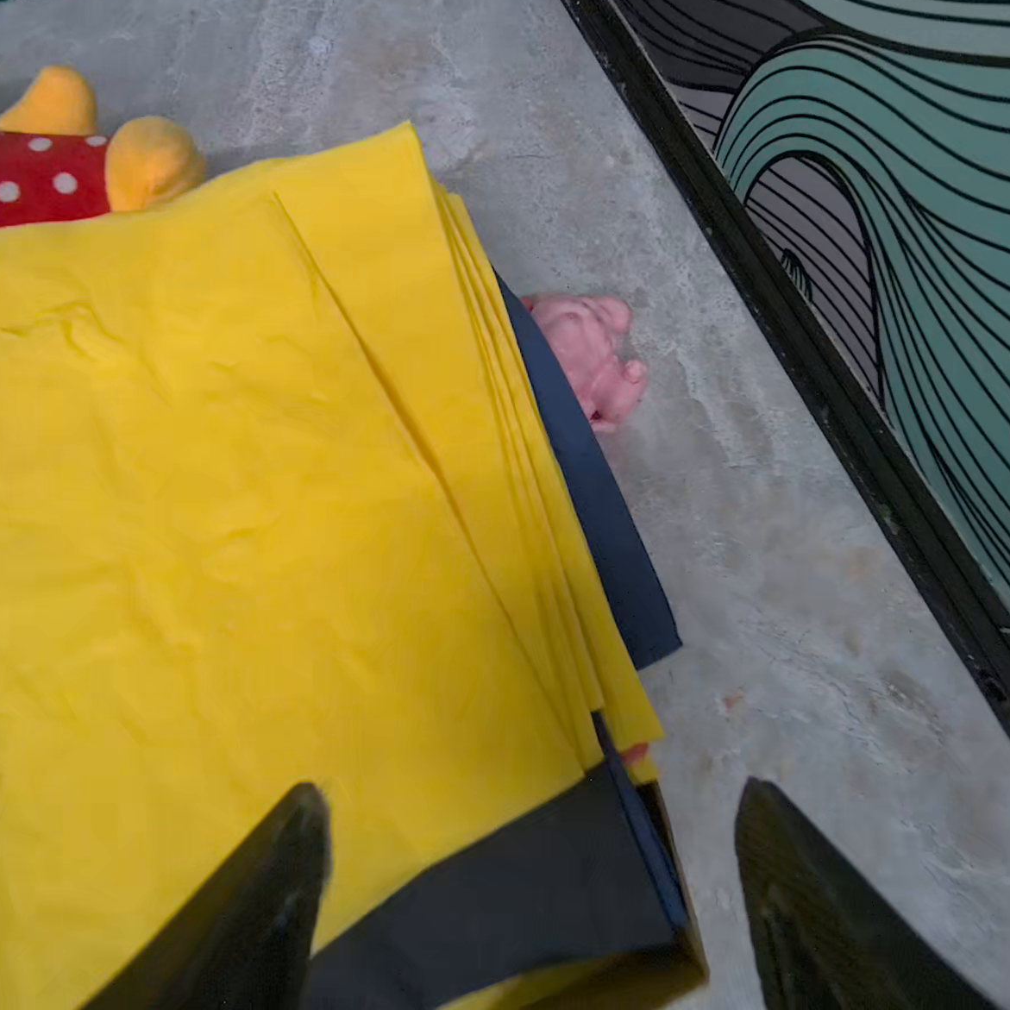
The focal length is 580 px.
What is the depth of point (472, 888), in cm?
16.8
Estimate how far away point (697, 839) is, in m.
0.21
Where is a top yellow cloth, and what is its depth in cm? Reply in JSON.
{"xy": [139, 544], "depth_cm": 18.2}
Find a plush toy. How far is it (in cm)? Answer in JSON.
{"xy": [582, 322], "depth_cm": 23.6}
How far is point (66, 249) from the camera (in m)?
0.18
